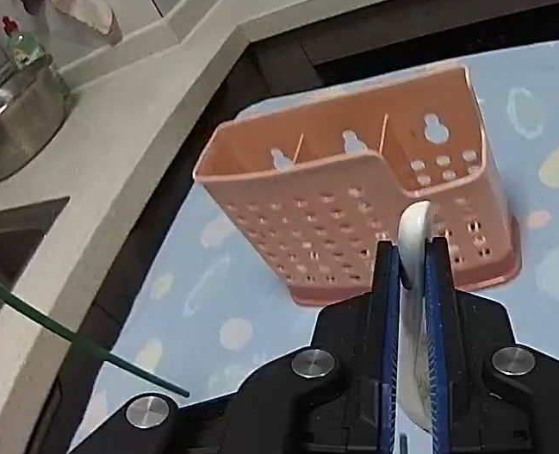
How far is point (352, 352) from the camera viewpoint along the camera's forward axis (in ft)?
0.28

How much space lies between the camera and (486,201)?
0.993 feet

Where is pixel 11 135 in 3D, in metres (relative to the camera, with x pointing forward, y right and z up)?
(0.857, -0.484, 0.134)

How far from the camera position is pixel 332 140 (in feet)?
1.21

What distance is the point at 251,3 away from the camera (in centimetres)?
89.0

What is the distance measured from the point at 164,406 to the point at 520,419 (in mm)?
50

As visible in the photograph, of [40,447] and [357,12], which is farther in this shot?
[357,12]

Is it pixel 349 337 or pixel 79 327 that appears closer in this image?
pixel 349 337

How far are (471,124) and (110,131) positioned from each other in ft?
1.95

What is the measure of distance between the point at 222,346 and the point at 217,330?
0.062ft

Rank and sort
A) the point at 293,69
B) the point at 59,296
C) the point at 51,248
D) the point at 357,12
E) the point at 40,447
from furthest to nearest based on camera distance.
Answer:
the point at 293,69 > the point at 357,12 > the point at 51,248 > the point at 59,296 > the point at 40,447

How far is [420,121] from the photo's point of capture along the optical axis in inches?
13.14

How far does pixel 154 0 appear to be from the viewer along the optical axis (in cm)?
87.4

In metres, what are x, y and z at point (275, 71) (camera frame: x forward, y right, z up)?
(0.898, -0.012, 0.264)

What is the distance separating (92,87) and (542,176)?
2.955 feet

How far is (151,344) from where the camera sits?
0.48 m

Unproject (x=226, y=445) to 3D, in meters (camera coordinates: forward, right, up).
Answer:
(0.064, -0.008, -0.028)

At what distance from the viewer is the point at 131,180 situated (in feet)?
2.07

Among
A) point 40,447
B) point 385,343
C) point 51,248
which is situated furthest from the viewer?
point 51,248

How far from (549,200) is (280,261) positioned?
0.21m

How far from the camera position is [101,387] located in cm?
48.3

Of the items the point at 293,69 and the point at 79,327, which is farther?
the point at 293,69

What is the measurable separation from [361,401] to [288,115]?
0.30 meters
